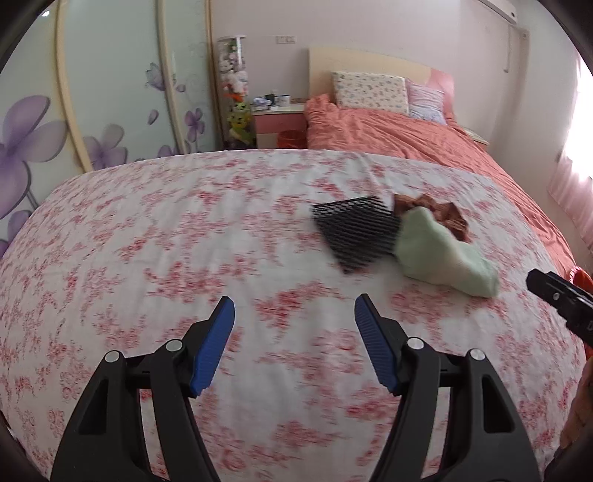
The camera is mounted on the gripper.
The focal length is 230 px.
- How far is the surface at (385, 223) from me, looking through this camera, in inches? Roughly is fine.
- approximately 8 inches
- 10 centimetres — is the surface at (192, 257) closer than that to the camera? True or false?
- false
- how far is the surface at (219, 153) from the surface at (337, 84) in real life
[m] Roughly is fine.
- approximately 1.70 metres
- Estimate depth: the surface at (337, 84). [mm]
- approximately 1546 millimetres
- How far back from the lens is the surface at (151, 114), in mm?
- approximately 970 millimetres
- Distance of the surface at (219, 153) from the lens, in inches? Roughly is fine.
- approximately 15 inches
